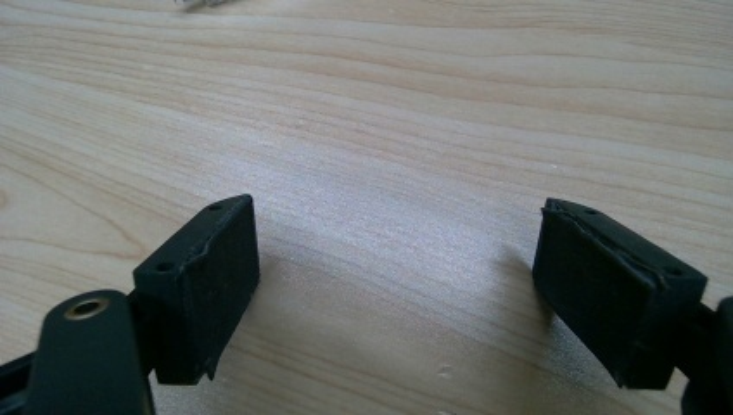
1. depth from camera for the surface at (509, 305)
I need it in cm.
Approx. 10.1 cm.
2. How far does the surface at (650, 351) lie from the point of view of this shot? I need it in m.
Approx. 0.062 m.
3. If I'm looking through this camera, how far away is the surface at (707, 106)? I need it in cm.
Approx. 13.2 cm.
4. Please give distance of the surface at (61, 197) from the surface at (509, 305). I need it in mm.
Approx. 136 mm.
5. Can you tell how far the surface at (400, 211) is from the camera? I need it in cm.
Approx. 11.3 cm.
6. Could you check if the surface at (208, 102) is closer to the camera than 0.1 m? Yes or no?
No.
